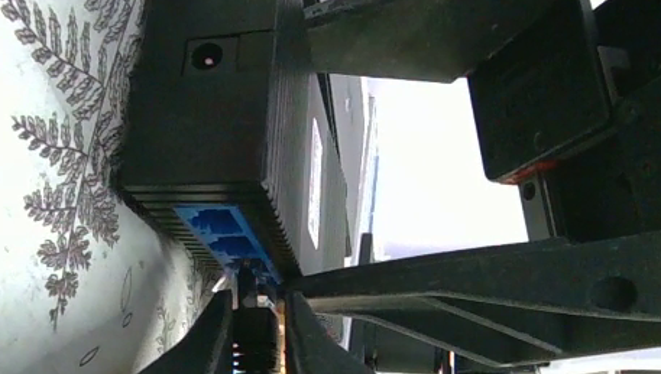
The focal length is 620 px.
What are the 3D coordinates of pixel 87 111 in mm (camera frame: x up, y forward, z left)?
(13, 108, 43)

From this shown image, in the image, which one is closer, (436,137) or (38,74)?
(38,74)

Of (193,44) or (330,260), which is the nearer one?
(193,44)

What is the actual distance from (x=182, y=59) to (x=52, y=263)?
4.9 cm

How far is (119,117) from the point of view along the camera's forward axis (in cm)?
12.0

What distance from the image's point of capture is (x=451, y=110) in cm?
76.9

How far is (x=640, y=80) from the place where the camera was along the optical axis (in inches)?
6.87

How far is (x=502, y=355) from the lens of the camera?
0.601ft

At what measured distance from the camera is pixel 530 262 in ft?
0.451

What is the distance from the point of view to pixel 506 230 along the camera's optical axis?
2.871 ft

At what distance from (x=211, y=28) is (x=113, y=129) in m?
0.029

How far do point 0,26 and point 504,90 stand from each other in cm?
15.4

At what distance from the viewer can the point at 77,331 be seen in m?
0.103

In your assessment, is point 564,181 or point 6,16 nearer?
point 6,16

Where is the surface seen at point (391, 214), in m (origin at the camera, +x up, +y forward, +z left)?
(-0.039, 0.880, -0.083)

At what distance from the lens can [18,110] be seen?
0.089 metres

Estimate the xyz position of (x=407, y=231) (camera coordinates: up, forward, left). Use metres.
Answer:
(-0.065, 0.897, -0.107)

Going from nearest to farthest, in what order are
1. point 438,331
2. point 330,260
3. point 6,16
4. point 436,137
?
1. point 6,16
2. point 438,331
3. point 330,260
4. point 436,137

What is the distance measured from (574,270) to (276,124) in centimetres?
6.9

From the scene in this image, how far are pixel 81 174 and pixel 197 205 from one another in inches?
0.92

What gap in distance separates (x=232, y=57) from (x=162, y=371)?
0.204 feet

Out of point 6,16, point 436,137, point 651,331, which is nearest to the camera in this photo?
point 6,16

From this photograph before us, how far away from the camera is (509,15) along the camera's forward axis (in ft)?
0.601
